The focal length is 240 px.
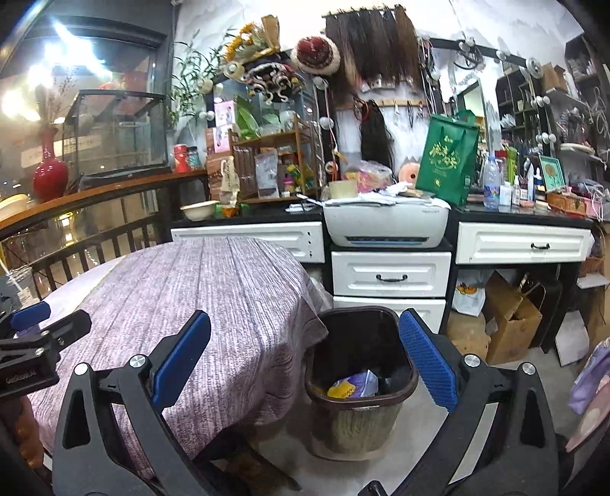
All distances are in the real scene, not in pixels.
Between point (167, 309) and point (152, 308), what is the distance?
1.41 inches

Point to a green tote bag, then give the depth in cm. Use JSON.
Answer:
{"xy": [446, 163], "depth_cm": 67.8}

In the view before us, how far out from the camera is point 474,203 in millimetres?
718

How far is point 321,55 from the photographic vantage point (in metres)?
0.755

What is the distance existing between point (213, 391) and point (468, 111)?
1049 mm

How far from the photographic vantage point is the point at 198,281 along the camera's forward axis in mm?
431

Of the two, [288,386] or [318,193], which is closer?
[288,386]

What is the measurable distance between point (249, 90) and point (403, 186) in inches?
34.78

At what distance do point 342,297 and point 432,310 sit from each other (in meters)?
0.347

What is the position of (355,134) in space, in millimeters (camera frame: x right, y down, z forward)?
(238, -538, 1015)

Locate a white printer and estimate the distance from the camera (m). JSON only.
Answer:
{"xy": [385, 223], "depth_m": 0.693}

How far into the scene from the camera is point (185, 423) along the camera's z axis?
0.152 metres

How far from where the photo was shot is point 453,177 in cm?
67.0

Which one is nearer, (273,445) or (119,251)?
(273,445)

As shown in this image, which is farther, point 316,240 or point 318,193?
point 318,193

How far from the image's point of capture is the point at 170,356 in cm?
6.8

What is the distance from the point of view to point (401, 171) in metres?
0.963

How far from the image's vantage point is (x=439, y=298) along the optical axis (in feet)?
2.452

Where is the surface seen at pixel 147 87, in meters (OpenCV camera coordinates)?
(-1.258, -1.271, 1.209)
